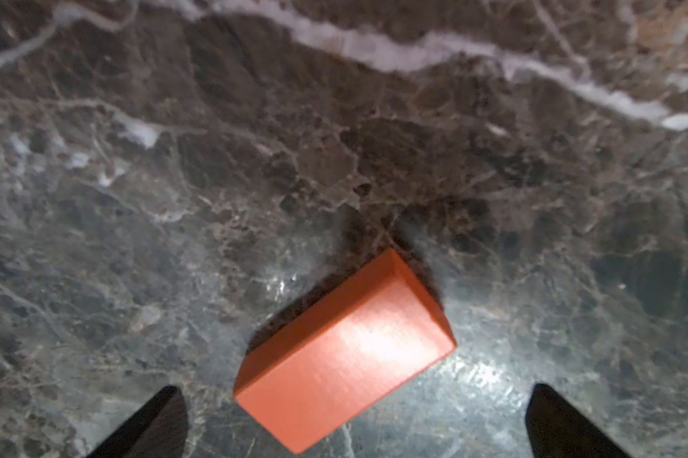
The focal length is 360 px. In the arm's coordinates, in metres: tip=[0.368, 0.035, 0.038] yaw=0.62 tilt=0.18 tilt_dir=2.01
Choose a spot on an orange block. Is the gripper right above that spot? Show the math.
Orange block: pixel (373, 333)
Going straight down, the gripper lands at: (351, 378)
Offset right in the picture ≈ 0.006 m
Offset up in the picture ≈ 0.014 m
Picture right, in the arm's axes = (cos(yaw), sin(yaw)) = (cos(0.62), sin(0.62)) = (0.814, 0.581)
Picture up, in the arm's axes = (-sin(yaw), cos(yaw)) = (-0.581, 0.814)
Move = offset right × picture right + offset up × picture up = 0.006 × (0.814, 0.581) + 0.014 × (-0.581, 0.814) = (-0.003, 0.015) m
Target = tip + move = (0.368, 0.035) + (-0.003, 0.015) = (0.365, 0.050) m
Length of the move = √((-0.003)² + 0.015²) = 0.015 m
Lined up (within 0.02 m)? 0.015 < 0.02, so yes
